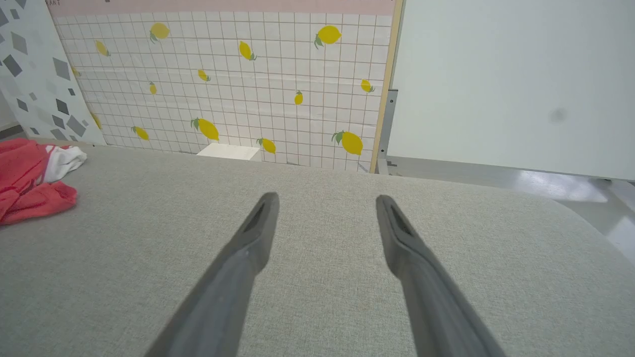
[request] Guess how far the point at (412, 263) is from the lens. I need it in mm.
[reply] 76
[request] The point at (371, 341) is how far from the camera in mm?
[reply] 202
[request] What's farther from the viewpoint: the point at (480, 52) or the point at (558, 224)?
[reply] point at (480, 52)
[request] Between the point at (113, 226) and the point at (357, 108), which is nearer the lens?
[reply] point at (113, 226)
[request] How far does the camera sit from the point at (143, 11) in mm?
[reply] 804
